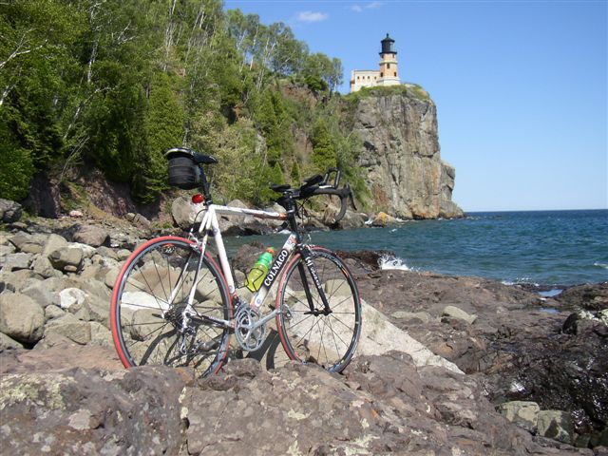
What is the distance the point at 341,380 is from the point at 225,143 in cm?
4711

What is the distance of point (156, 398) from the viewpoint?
295 cm

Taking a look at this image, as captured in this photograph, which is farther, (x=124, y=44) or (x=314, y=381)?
(x=124, y=44)

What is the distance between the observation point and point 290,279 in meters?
4.50

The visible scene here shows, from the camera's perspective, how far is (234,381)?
3.40m

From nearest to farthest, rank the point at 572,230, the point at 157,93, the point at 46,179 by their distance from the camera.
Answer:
the point at 46,179, the point at 157,93, the point at 572,230

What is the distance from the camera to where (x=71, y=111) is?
31141 millimetres

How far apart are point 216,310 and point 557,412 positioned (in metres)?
4.01

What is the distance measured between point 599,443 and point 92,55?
35.7 m

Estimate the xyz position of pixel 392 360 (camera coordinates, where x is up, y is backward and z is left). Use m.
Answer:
(-1.18, -4.72, -0.79)

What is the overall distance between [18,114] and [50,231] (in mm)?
10187

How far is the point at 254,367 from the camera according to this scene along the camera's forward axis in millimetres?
3621

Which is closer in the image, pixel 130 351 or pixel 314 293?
pixel 130 351

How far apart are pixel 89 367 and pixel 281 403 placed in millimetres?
1375

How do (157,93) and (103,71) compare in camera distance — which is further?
(157,93)

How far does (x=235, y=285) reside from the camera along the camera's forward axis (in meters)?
4.24

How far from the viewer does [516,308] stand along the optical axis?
41.1 feet

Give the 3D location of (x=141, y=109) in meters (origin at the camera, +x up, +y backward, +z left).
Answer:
(8.97, -40.25, 12.36)

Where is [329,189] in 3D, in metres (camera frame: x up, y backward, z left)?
(0.34, -4.64, -0.22)

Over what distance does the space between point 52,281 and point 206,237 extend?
3.73 metres

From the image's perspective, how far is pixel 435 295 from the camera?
13.7 m

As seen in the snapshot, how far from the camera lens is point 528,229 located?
199ft

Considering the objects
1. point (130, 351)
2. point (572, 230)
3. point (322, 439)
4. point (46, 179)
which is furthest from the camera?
point (572, 230)
